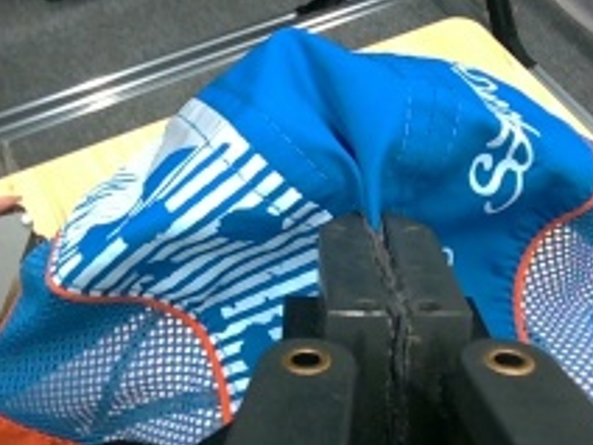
How do the blue cap at pixel (286, 169) and pixel (211, 401) compare, which is closer to the camera?
blue cap at pixel (286, 169)
For this image, determine the depth of pixel (401, 242). [cm] Just the number.
10.0
Taking depth into account, what's the distance between pixel (121, 99) and the blue cap at pixel (286, 169) in cm? Just the number.
128.4
What depth does the camera see pixel (121, 99) at in cm? Just the number.
132.6
Of the two, pixel (258, 230) and pixel (454, 323), which is closest to the camera?
pixel (454, 323)
At what distance from the camera does pixel (530, 228) appear in cm? Just the number.
14.1
